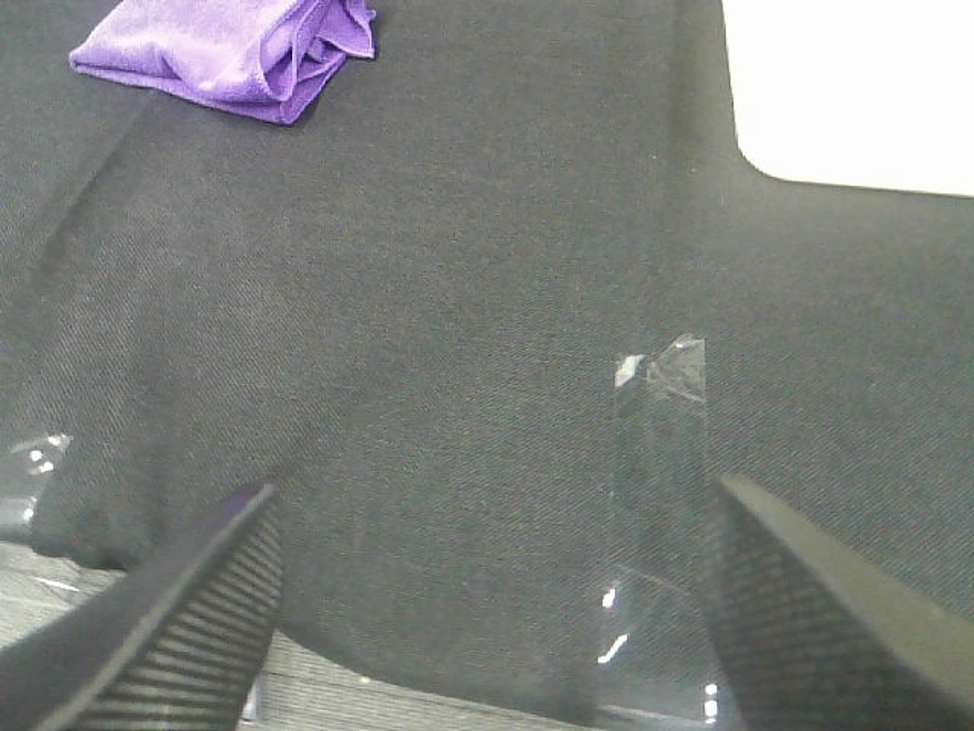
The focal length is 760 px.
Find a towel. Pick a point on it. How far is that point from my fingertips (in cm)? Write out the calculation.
Where the fingertips would meet: pixel (488, 537), depth ≈ 12.0 cm
Towel: pixel (241, 57), depth ≈ 47.6 cm
Ahead = object depth − fingertip depth = 47.6 − 12.0 = 35.6 cm
Right of the fingertips ≈ -15.3 cm
Down from the fingertips ≈ -20.6 cm
Total distance = √(ahead² + right² + down²) = √(35.6² + (-15.3)² + (-20.6)²) = 43.9 cm
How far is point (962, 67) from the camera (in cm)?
50.6
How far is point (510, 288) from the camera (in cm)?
41.1
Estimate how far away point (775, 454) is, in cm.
35.8
